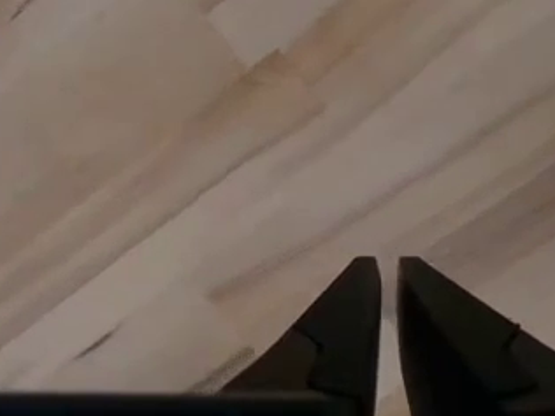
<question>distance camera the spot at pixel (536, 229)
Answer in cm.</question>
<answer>20.1 cm</answer>
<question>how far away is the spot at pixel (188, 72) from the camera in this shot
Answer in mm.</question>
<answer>197 mm</answer>
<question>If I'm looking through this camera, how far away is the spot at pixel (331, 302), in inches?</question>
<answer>3.2 in</answer>
